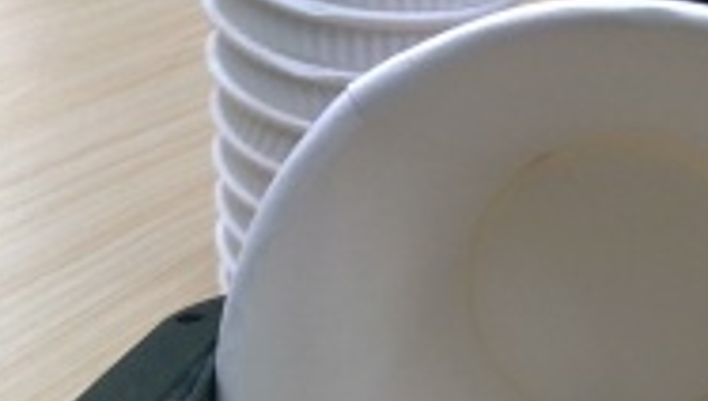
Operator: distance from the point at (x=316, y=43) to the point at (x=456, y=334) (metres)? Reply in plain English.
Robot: Going straight from the point at (x=316, y=43) to the point at (x=456, y=334) covers 0.102 metres.
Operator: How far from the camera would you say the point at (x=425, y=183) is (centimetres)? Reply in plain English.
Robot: The point at (x=425, y=183) appears at a camera distance of 8.9 centimetres.
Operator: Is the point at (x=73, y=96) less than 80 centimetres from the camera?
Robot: Yes.
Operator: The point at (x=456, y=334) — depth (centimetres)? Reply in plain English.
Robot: The distance from the camera to the point at (x=456, y=334) is 10.4 centimetres.
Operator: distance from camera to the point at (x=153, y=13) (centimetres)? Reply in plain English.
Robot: The point at (x=153, y=13) appears at a camera distance of 48.6 centimetres.
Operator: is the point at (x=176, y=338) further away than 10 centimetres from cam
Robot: No.
